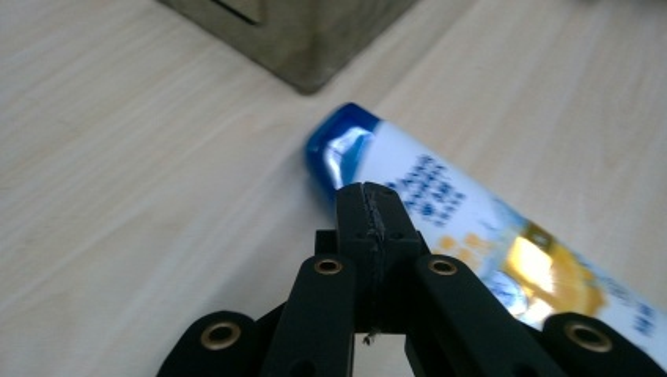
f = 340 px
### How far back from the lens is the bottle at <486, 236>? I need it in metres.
0.139 m

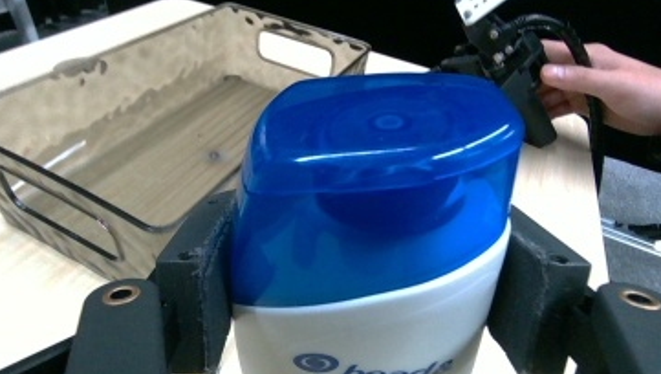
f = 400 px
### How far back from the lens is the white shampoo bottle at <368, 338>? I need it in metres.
0.071 m

